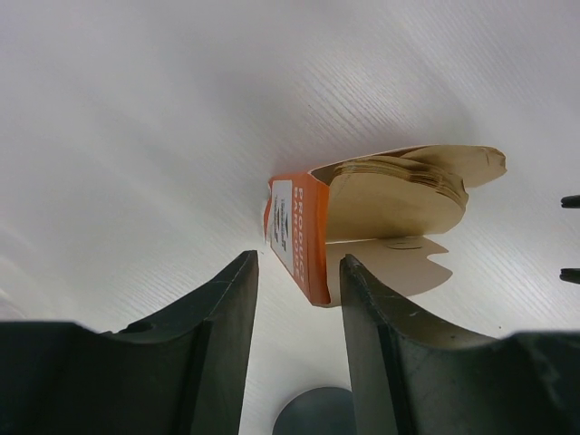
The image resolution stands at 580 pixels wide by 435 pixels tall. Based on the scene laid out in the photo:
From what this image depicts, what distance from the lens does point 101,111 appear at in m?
0.231

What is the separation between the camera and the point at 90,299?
255 millimetres

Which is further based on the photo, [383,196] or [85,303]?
[85,303]

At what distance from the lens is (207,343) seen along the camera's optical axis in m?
0.077

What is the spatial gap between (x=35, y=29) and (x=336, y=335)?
0.985 feet

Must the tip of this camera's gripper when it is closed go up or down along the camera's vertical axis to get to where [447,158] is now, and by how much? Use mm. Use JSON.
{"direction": "up", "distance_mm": 50}

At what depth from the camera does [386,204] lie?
0.209 metres

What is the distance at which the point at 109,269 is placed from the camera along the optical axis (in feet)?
0.830

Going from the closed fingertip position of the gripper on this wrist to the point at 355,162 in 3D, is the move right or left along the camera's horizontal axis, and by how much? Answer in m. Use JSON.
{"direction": "right", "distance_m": 0.027}

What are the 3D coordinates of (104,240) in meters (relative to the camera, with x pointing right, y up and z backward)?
(-0.134, -0.016, -0.248)

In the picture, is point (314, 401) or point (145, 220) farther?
point (314, 401)

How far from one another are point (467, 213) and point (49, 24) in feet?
1.068

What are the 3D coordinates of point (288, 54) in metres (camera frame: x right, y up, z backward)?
(-0.004, 0.113, -0.243)

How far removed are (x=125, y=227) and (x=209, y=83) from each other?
0.382ft

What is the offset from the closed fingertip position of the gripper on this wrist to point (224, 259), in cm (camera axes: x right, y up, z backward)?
(-5.4, -1.2, -11.6)

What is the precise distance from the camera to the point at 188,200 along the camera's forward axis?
0.252m

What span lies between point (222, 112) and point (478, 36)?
0.653 feet

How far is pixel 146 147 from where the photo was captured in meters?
0.240

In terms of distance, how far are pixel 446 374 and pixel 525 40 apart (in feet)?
1.027

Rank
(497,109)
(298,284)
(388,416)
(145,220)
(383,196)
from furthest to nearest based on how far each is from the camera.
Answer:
(497,109) > (145,220) > (383,196) > (298,284) > (388,416)

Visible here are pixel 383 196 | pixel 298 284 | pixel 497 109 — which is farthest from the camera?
pixel 497 109

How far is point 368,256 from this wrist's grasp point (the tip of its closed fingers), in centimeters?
9.3

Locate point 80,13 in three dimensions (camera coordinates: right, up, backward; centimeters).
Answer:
(-13.3, 12.7, -21.8)

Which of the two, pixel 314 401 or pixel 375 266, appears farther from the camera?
pixel 314 401

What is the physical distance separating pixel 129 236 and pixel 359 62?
0.206 m

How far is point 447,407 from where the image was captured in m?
0.052

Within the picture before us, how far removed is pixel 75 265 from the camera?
0.249 metres
